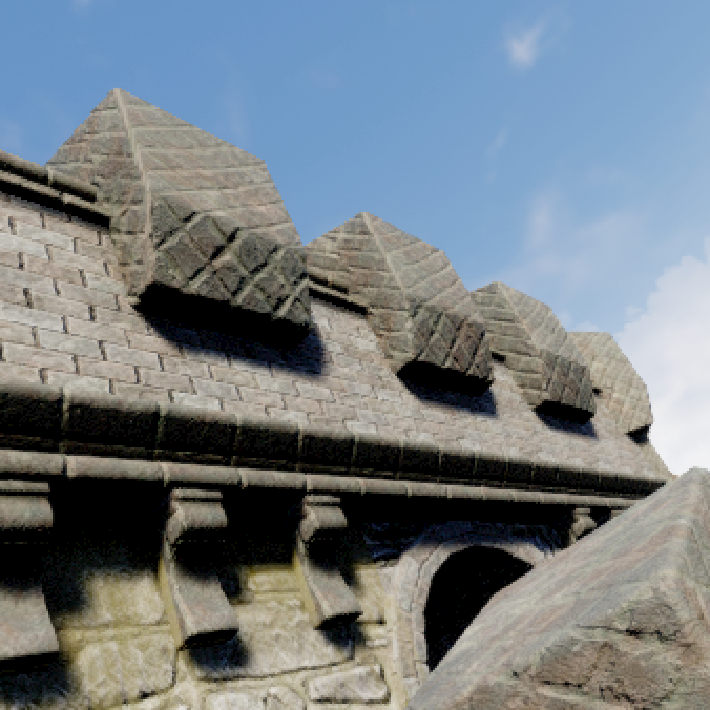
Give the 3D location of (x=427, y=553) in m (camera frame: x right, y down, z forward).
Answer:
(0.63, 1.71, 5.51)

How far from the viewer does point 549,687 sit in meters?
1.99

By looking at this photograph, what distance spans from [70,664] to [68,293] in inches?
86.7

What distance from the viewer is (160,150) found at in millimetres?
5183

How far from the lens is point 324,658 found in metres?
4.20

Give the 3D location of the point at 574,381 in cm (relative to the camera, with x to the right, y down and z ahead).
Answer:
(289, 37, 859)

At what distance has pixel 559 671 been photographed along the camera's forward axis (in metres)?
1.97

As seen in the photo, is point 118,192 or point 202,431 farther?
point 118,192

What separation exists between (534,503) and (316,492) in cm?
299

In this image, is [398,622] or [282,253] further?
[282,253]

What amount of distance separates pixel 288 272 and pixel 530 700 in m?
3.96

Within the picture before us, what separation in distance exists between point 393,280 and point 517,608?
4.19 meters

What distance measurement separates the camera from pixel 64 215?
4852mm

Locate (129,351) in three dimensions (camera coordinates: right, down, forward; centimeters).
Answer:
(-137, 1, 433)

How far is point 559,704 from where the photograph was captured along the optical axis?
195cm

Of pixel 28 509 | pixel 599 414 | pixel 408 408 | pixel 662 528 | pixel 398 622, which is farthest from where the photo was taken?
pixel 599 414

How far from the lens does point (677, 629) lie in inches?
69.1

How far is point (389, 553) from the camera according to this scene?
5.32 meters

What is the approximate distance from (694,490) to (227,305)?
3.34 m

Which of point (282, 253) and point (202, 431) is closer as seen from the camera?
point (202, 431)

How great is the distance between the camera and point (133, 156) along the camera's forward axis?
4960mm

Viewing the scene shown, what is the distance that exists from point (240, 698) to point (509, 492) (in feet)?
11.7

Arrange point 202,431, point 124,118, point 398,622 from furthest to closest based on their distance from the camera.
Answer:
point 124,118 > point 398,622 > point 202,431
